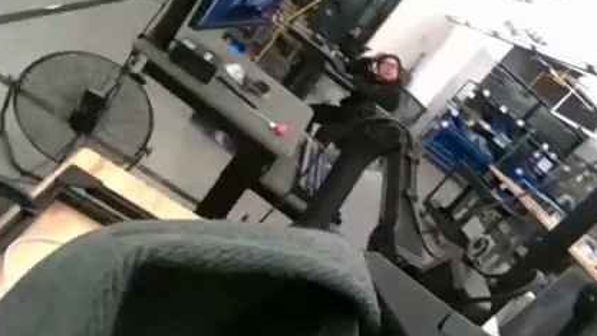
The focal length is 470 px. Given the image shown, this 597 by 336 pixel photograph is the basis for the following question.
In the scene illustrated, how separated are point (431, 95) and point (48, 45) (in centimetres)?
375.8

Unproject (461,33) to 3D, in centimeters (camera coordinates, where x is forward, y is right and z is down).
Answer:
(492.9, 172.8, -141.8)

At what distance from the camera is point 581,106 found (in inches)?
188.86

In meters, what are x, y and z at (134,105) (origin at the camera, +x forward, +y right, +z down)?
(2.042, -0.711, -0.268)

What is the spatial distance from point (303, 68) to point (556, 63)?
9.201ft

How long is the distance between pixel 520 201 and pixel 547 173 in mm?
434

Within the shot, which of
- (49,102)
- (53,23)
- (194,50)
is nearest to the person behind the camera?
(194,50)

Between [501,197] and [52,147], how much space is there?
4.67 m

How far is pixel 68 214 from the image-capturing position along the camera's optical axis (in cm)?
72.0

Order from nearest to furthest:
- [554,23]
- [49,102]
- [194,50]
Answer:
[194,50]
[49,102]
[554,23]

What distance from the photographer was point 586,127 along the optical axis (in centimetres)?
481.1

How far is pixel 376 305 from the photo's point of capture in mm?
80

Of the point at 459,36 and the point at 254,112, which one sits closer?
the point at 254,112

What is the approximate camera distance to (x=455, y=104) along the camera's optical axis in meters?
5.19

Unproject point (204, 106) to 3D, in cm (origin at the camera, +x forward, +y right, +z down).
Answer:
(113.1, -22.5, -14.5)

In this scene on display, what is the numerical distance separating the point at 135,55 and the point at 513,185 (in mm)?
4955

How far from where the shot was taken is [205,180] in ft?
9.75

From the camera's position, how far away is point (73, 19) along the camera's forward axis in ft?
11.62

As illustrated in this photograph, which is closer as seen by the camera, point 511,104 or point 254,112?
point 254,112

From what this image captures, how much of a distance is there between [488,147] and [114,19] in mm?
4051

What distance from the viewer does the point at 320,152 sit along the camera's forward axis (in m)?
1.43

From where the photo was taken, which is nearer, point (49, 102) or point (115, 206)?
point (115, 206)

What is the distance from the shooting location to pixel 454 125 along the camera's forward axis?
5261mm
